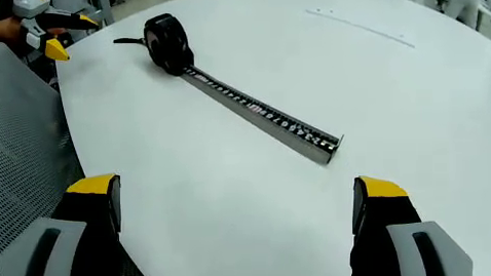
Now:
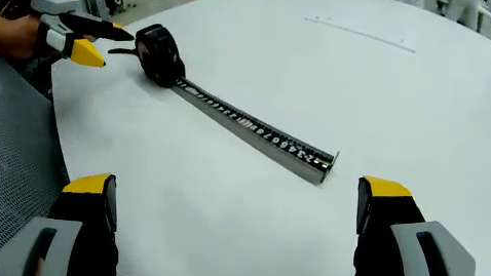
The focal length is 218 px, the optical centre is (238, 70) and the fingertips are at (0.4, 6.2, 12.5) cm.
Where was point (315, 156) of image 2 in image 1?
[321, 138]
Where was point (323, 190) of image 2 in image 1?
[328, 170]
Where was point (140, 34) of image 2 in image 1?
[150, 23]
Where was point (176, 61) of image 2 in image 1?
[185, 49]
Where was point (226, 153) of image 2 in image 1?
[237, 137]
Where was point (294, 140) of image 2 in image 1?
[301, 123]
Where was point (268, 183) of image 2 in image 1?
[275, 166]
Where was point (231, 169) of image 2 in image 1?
[242, 152]
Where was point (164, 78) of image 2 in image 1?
[174, 66]
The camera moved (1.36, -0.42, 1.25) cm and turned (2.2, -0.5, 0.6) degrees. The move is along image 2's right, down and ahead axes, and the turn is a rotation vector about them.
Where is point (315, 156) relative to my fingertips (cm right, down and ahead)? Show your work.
Same point in image 1: (321, 138)
Lens distortion: noticeable, but triangulation still works here
With the camera's turn undone = (321, 138) rotated by (-2.2, 0.5, -0.6) degrees = (325, 147)
Disparity in x = 325 - 315 = 10 px
Pixels from centre = 325 - 238 = 87 px
Depth = (focal length × move right - pixels from centre × move ahead) / disparity = (218 × 1.36 - 87 × 1.25) / 10 = (296.48 - 108.75) / 10 = 187.73 / 10 = 18.8 cm
Right of the camera ≈ 7.3 cm
Down from the camera ≈ 8.1 cm
Offset = (right, down, depth) - fingertips = (7.3, 8.1, 18.8) - (0.4, 6.2, 12.5) = (6.9, 1.9, 6.3) cm
Between the fingers? no
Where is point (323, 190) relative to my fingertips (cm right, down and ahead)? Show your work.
Same point in image 1: (328, 170)
Lens distortion: too large to triangulate
Estimated depth ≈ 16.1 cm
Right of the camera ≈ 7.5 cm
Down from the camera ≈ 10.6 cm
Offset = (right, down, depth) - fingertips = (7.5, 10.6, 16.1) - (0.4, 6.2, 12.5) = (7.1, 4.4, 3.6) cm
Between the fingers? no
